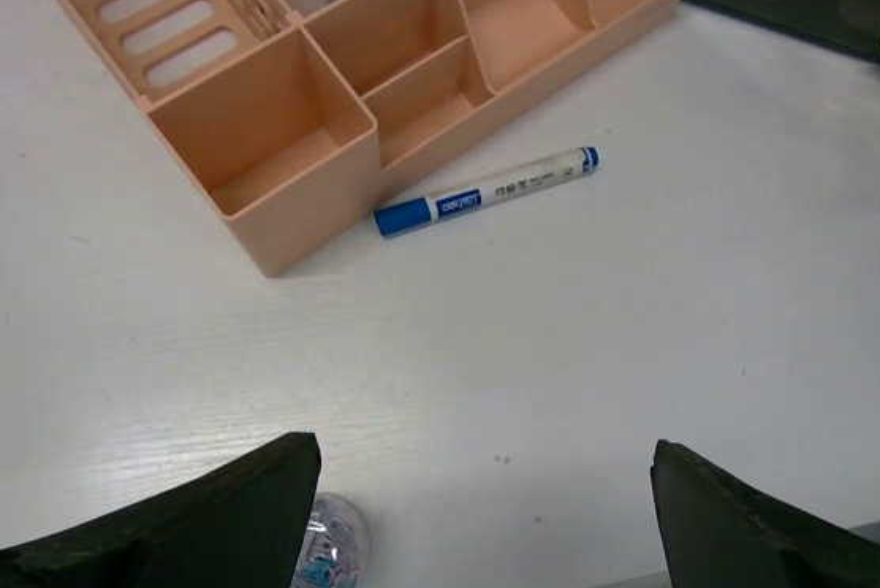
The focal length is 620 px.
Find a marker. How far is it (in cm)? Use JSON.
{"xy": [546, 173], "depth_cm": 37.9}
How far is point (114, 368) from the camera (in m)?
0.34
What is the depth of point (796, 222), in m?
0.41
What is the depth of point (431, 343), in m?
0.36
